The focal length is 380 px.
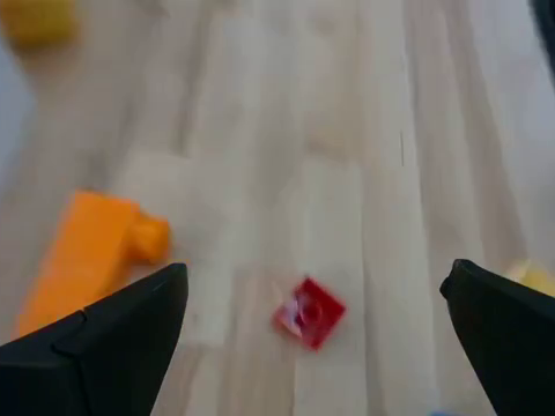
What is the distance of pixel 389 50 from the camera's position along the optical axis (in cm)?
33.7

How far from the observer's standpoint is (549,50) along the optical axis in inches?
14.05

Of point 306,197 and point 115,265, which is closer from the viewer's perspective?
point 115,265

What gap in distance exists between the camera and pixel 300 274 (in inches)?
9.71

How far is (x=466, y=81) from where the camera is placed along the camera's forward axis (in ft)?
1.085

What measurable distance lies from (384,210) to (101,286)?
190mm

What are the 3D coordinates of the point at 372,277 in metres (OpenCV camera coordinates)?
(0.064, 0.047, 0.250)

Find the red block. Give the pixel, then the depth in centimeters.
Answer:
(311, 311), 22.1 centimeters

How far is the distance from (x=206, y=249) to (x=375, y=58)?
22.4cm

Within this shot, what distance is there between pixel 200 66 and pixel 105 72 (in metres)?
0.074

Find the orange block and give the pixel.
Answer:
(88, 266)

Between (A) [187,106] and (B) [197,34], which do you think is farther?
(B) [197,34]

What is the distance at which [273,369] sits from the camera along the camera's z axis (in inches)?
8.73

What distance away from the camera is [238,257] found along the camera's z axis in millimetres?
247

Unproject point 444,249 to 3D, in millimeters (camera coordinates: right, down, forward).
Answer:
(119, 29, 263)

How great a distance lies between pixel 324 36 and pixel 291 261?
0.692 feet

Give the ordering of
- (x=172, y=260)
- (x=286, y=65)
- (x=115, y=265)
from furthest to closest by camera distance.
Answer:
(x=286, y=65) → (x=172, y=260) → (x=115, y=265)

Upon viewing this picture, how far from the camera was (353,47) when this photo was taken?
33.4 cm

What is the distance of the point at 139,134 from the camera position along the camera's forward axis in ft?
0.910
